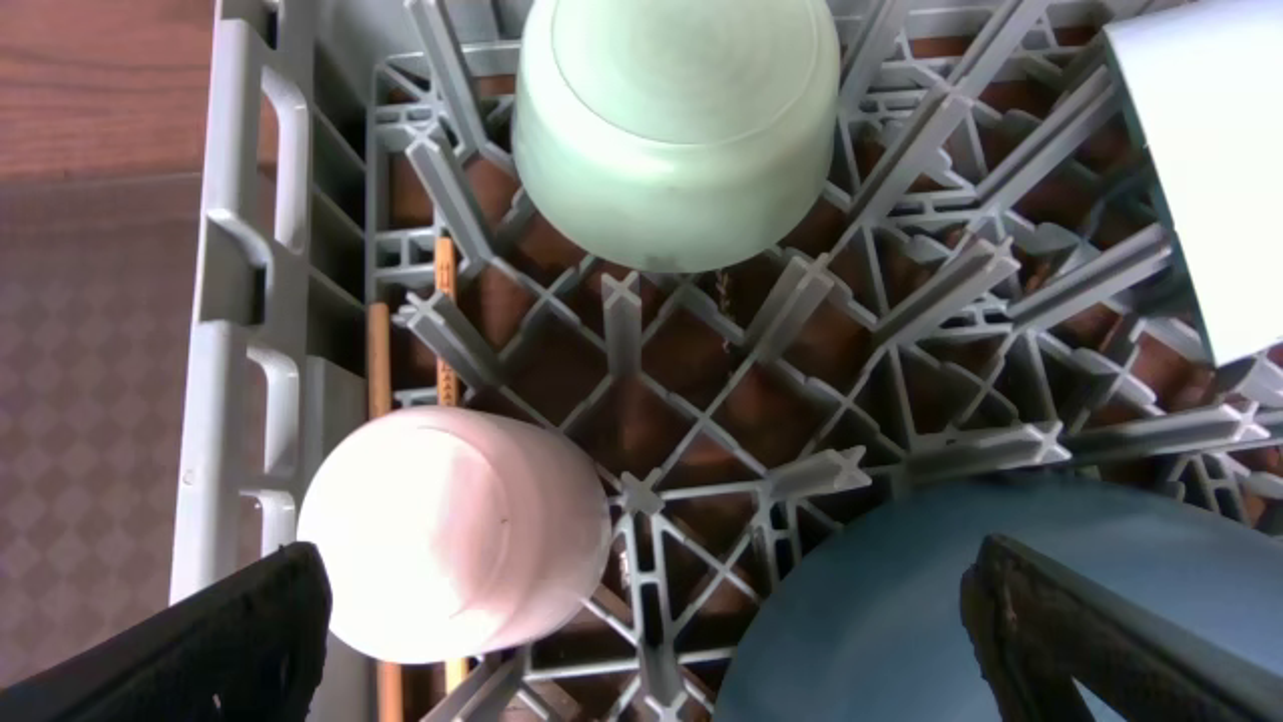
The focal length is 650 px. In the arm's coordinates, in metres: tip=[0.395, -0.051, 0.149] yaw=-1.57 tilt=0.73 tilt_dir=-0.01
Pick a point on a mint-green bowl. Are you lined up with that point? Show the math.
Mint-green bowl: pixel (672, 121)
Going straight down, the gripper lands at: (634, 577)
Gap right in the image ≈ 0.010 m
Gap up in the image ≈ 0.127 m
Image right, in the arm's axes = (cos(yaw), sin(yaw)) = (cos(-1.57), sin(-1.57)) = (0.001, -1.000)
Image up, in the arm's axes = (-sin(yaw), cos(yaw)) = (1.000, 0.001)
Move = gap right × image right + gap up × image up = 0.010 × (0.001, -1.000) + 0.127 × (1.000, 0.001) = (0.127, -0.010) m
New position = tip + move = (0.395, -0.051) + (0.127, -0.010) = (0.522, -0.061) m
Distance to move = √(0.127² + (-0.010)²) = 0.127 m
Lined up (within 0.02 m)? 0.127 ≥ 0.02, so no
